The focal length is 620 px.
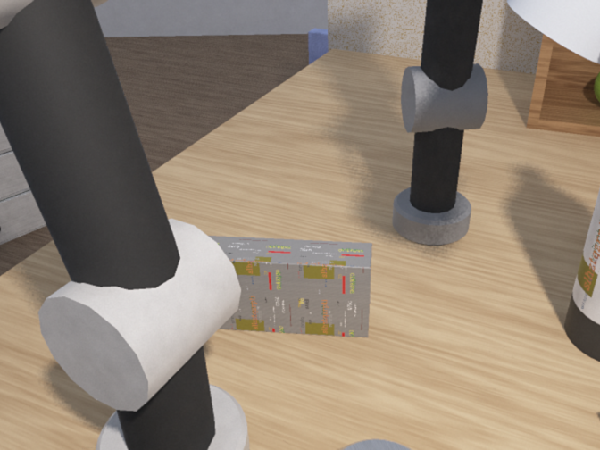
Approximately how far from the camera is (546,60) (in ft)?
3.04

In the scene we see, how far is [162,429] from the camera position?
41.2 cm

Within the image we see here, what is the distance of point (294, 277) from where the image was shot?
0.56m

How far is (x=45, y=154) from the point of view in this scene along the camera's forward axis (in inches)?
12.53

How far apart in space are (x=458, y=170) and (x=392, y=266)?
13.4cm

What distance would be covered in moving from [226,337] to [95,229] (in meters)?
0.28

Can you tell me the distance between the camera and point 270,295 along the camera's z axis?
0.58 meters

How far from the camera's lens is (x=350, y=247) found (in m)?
0.57

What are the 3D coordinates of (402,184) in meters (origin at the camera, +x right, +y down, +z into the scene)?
(0.141, -0.056, 0.844)

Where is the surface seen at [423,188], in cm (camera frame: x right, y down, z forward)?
(14.2, -4.1, 70.0)

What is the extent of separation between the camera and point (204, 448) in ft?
1.46

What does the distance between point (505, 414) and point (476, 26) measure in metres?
0.36

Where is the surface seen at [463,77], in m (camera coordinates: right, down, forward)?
(0.168, -0.151, 0.623)

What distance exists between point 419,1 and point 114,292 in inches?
42.27

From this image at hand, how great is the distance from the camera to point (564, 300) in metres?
0.63

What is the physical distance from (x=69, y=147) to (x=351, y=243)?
0.31 meters

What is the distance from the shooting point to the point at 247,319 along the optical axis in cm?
59.6
